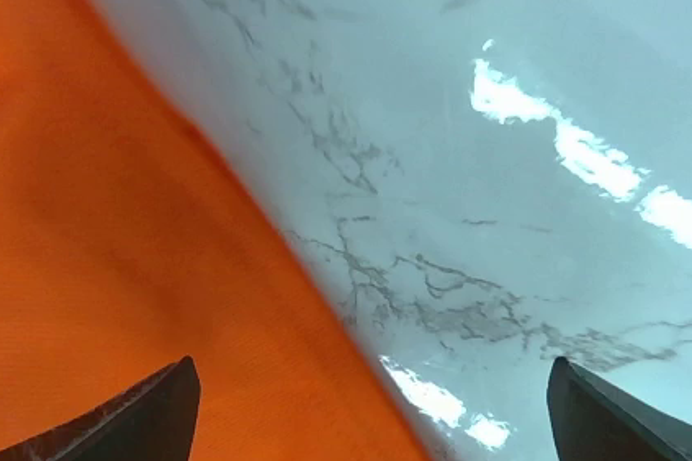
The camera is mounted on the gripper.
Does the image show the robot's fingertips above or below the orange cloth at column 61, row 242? below
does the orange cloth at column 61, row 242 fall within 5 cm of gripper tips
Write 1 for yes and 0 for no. 0
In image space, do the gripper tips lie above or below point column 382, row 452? above
